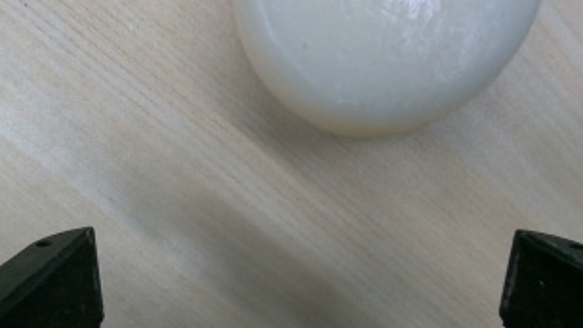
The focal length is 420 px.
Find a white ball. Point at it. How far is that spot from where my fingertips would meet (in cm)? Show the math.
Where the fingertips would meet: at (296, 239), depth ≈ 11.2 cm
White ball: at (372, 58), depth ≈ 8.3 cm
Forward = object depth − fingertip depth = 8.3 − 11.2 = -2.9 cm
Right of the fingertips ≈ 1.3 cm
Down from the fingertips ≈ -3.8 cm
Straight-line distance = √(forward² + right² + down²) = √((-2.9)² + 1.3² + (-3.8)²) = 5.0 cm
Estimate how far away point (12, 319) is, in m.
0.062
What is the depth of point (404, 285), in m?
0.135
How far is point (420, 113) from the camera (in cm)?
8.9
